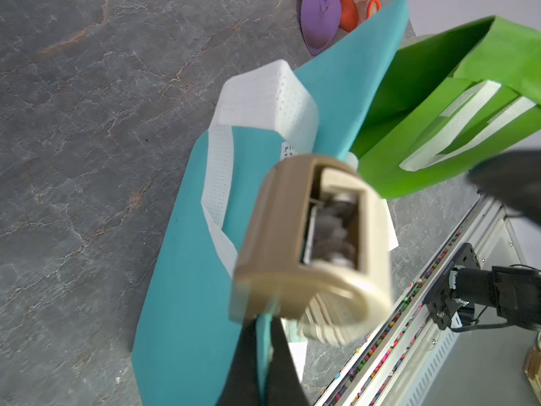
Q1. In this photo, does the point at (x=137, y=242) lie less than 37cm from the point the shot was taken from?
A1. yep

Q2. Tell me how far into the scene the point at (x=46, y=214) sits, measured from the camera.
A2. Somewhere near 20.9cm.

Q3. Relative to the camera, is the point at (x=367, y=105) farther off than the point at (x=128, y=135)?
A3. nope

